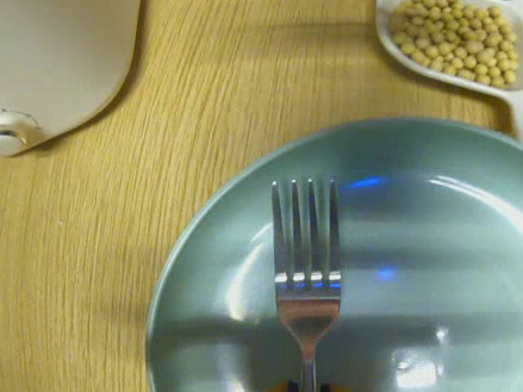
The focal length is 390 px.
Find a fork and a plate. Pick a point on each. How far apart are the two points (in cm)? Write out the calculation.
Fork: pixel (309, 286), depth ≈ 14.4 cm
Plate: pixel (478, 340), depth ≈ 15.8 cm
Gap in the image plane ≈ 8.2 cm
Depth gap = 15.8 - 14.4 = 1.4 cm
Total distance = √(gap in the image plane² + depth gap²) = √(8.2² + 1.4²) = 8.3 cm
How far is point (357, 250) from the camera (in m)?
0.17
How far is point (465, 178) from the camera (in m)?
0.16
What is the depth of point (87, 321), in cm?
18.2
